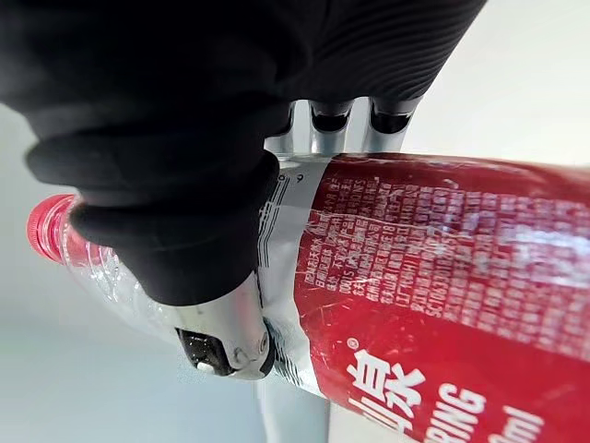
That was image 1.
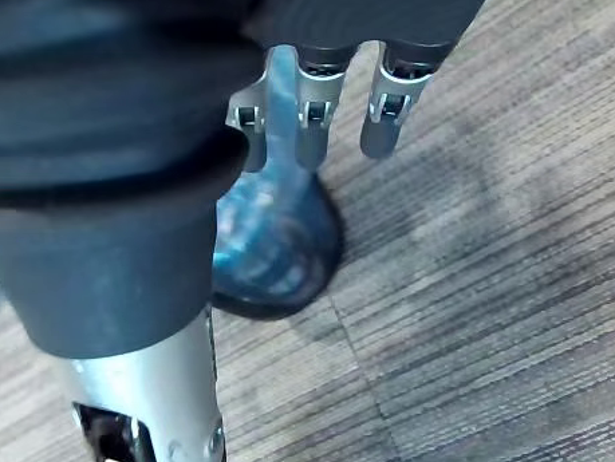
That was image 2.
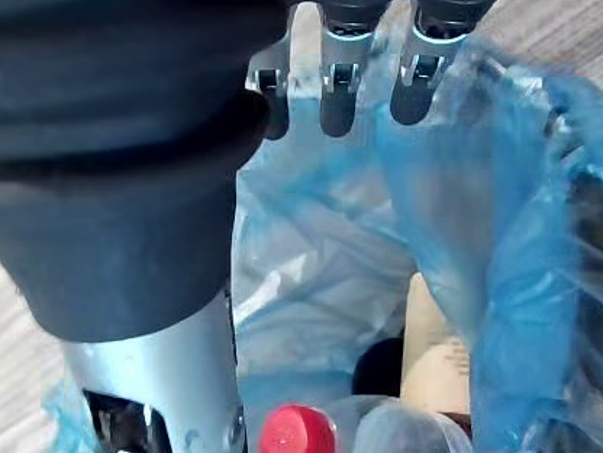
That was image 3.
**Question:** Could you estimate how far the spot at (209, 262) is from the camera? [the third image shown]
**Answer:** About 73 millimetres

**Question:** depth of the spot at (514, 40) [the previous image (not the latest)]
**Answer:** About 463 millimetres

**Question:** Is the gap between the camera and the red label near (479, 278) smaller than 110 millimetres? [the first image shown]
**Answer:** Yes

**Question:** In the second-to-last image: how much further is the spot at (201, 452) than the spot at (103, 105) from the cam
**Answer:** About 35 millimetres

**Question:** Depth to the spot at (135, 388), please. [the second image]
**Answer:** About 60 millimetres

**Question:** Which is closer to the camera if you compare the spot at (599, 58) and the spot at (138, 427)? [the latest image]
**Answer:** The spot at (138, 427)

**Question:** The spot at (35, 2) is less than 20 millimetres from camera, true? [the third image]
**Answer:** No

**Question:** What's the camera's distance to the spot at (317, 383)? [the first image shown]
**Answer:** About 100 millimetres

